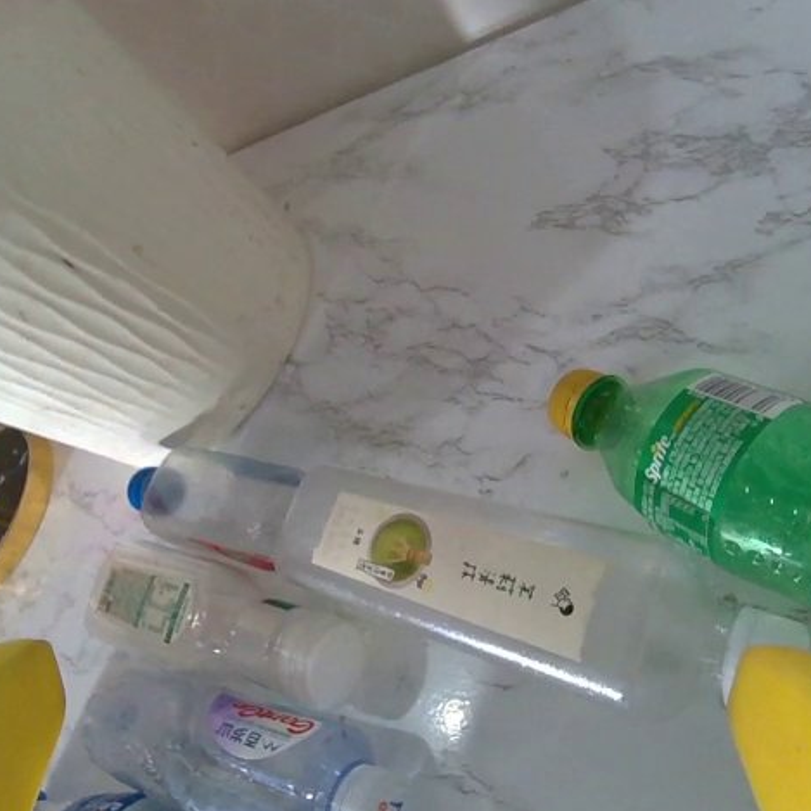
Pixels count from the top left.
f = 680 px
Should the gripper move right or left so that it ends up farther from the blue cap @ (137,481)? right
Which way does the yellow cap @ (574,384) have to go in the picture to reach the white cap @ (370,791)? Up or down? down
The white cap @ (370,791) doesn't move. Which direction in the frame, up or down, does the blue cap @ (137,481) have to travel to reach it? down
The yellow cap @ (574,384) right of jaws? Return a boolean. True
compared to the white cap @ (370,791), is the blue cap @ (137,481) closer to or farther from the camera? farther
